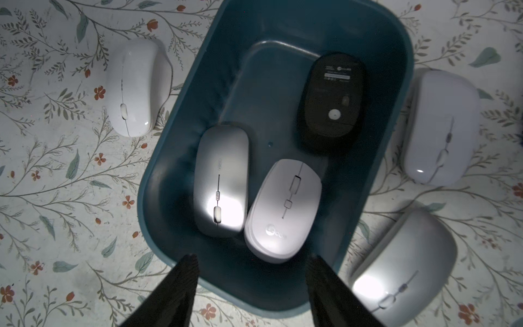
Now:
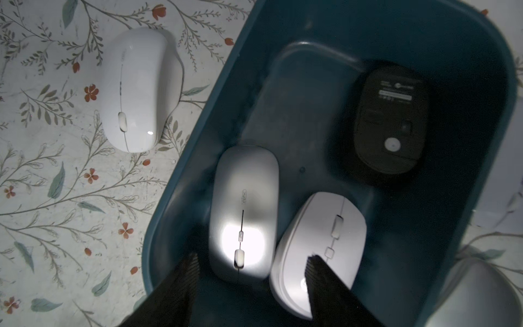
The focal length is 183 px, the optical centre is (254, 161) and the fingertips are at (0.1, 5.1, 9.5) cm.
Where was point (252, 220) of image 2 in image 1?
[227, 183]
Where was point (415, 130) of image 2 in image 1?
[353, 102]
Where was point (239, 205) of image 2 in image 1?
[216, 172]
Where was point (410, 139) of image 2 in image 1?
[348, 109]
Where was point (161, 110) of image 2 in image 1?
[154, 102]
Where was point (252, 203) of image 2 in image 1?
[227, 169]
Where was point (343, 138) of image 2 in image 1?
[299, 114]
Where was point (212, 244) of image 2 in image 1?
[196, 206]
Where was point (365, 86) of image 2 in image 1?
[313, 71]
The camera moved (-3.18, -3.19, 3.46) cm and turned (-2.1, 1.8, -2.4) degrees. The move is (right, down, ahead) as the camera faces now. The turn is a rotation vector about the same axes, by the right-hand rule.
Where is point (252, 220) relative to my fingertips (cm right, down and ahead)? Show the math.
Match in image 1: (227, 183)
Lens distortion: small
Without the rotation = (227, 183) rotated by (2.1, -1.8, 2.4) degrees = (220, 175)
Shift in y = 175 - 220 = -45 px
Pixels from centre = 175 - 161 = 14 px
Depth = (focal length * move down - pixels from centre * move ahead) / shift = (183 * (-3.19) - 14 * 3.46) / (-45) = (-583.77 - 48.44) / (-45) = -632.21 / (-45) = 14.0 cm
Right of the camera: about -0.2 cm
Down from the camera: about 4.2 cm
Offset = (right, down, depth) - fingertips = (-0.2, 4.2, 14.0) - (0.1, 5.1, 9.5) = (-0.3, -0.9, 4.5) cm
Would closing now pinch that exact spot? no
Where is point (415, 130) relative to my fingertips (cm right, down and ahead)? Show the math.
Match in image 1: (353, 102)
Lens distortion: small
Without the rotation = (353, 102) rotated by (2.1, -1.8, 2.4) degrees = (349, 100)
Shift in x = 349 - 415 = -66 px
Pixels from centre = 349 - 254 = 95 px
Depth = (focal length * move right - pixels from centre * move ahead) / shift = (183 * (-3.18) - 95 * 3.46) / (-66) = (-581.94 - 328.7) / (-66) = -910.64 / (-66) = 13.8 cm
Right of the camera: about 12.2 cm
Down from the camera: about -2.1 cm
Offset = (right, down, depth) - fingertips = (12.2, -2.1, 13.8) - (0.1, 5.1, 9.5) = (12.1, -7.2, 4.3) cm
Would closing now pinch that exact spot? no
